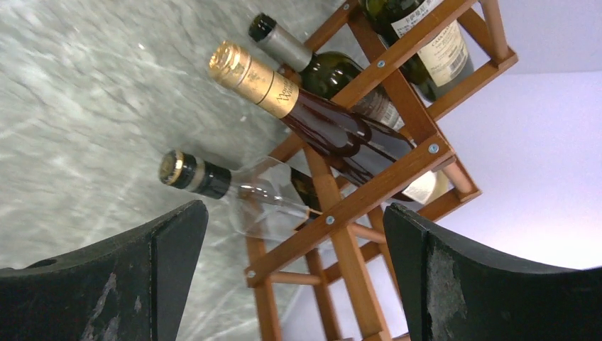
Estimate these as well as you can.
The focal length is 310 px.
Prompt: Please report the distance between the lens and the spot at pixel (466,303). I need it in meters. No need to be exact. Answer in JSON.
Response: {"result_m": 0.07}

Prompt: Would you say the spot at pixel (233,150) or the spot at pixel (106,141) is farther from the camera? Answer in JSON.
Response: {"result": "spot at pixel (233,150)"}

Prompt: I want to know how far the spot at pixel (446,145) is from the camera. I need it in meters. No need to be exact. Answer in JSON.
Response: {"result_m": 0.23}

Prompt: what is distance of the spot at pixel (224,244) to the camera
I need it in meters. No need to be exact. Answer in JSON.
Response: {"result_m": 0.38}

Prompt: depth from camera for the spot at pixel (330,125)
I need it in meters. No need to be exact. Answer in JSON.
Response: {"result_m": 0.26}

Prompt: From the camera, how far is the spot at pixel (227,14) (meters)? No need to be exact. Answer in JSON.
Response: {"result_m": 0.33}

